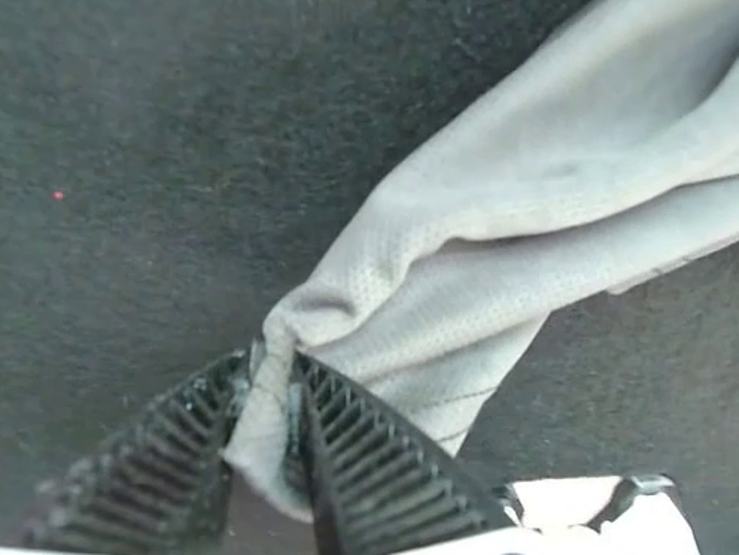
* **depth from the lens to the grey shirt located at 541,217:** 13.3 centimeters
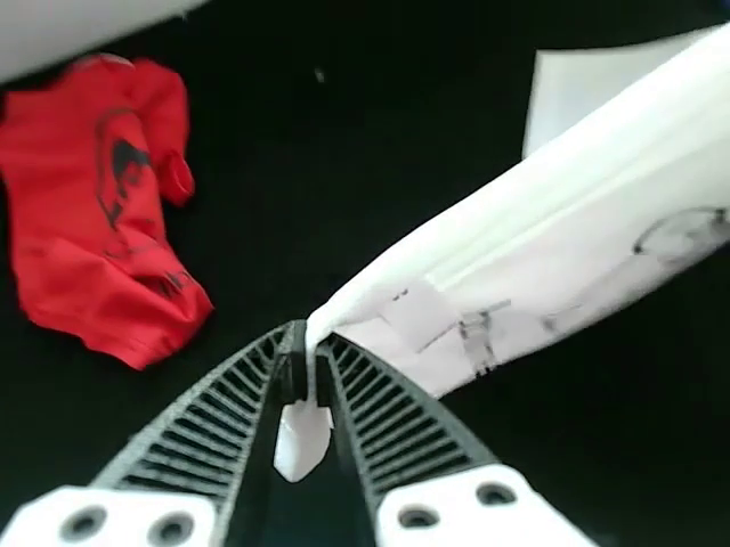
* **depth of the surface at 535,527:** 7.1 centimeters
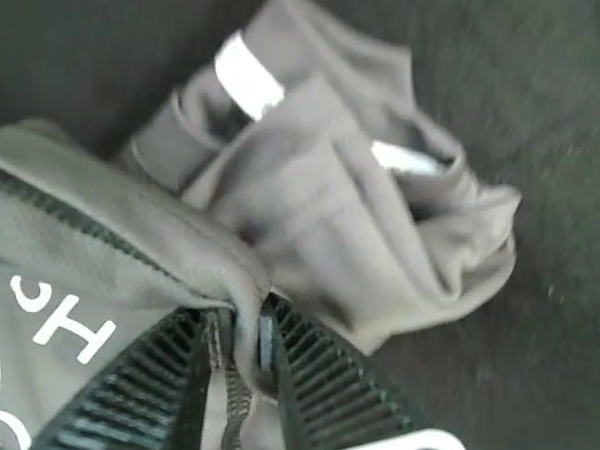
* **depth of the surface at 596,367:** 17.4 centimeters
